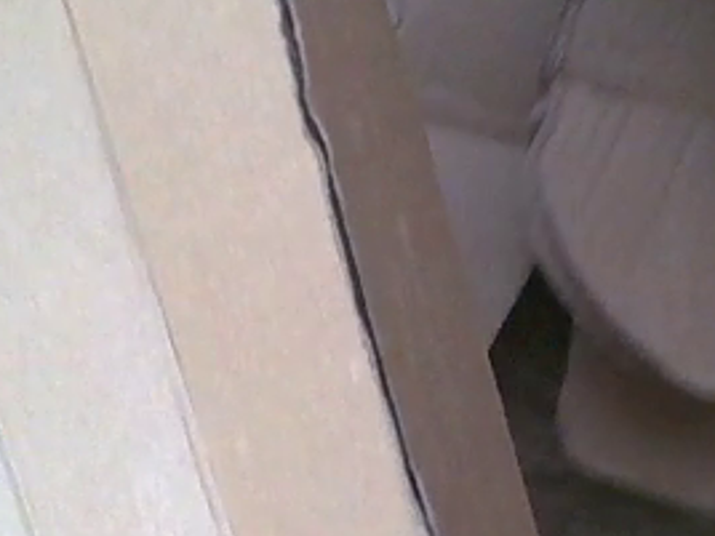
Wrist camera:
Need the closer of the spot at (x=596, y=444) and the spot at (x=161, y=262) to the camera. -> spot at (x=596, y=444)
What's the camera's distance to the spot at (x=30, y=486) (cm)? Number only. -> 23.0
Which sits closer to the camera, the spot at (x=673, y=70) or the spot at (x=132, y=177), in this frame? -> spot at (x=673, y=70)
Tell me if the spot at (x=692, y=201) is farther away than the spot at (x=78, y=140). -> no
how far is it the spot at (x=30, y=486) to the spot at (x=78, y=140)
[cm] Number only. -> 7.4
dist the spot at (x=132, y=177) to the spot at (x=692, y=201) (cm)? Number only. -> 10.9
